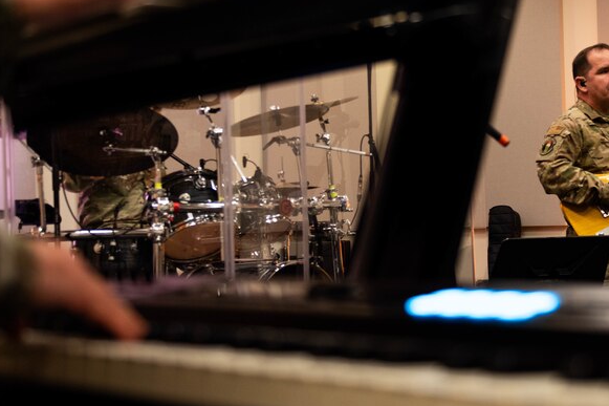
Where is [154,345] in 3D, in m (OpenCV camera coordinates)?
(-0.16, 0.15, 1.00)

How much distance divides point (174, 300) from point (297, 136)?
13.1ft

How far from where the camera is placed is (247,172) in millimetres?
5785

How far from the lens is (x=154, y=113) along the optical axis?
3864 millimetres

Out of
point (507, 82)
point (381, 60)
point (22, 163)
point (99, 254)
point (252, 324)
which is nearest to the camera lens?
point (252, 324)

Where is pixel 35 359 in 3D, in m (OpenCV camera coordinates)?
(-0.29, 0.17, 1.03)

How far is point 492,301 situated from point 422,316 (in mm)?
144

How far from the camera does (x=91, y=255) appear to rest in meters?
3.71

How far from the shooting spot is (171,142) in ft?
13.2

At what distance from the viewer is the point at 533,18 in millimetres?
8360

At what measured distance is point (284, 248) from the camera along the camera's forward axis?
4699 millimetres

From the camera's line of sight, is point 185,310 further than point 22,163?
No

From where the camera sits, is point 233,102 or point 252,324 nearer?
point 252,324

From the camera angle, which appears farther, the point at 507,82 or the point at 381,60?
the point at 507,82

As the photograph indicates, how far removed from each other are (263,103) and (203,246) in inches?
34.6

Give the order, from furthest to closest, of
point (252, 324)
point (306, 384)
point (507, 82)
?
1. point (507, 82)
2. point (252, 324)
3. point (306, 384)

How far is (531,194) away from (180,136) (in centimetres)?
456

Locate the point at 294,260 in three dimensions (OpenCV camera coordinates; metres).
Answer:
(-0.05, 0.28, 4.63)

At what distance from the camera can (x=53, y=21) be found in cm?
125

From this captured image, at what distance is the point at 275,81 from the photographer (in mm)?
1546

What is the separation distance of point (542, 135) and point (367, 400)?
794cm

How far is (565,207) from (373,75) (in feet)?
6.32

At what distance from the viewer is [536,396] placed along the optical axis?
64 cm
